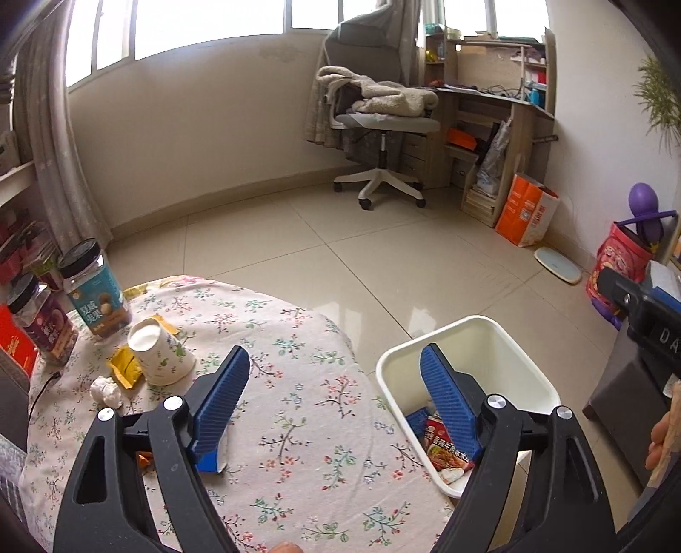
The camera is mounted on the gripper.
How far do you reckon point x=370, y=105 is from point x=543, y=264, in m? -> 1.086 m
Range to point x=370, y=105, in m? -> 1.004 m
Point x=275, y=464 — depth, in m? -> 0.219 m
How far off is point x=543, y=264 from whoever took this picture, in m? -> 0.925 m
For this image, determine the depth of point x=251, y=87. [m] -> 1.134 m
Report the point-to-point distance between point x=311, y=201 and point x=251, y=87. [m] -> 0.793 m
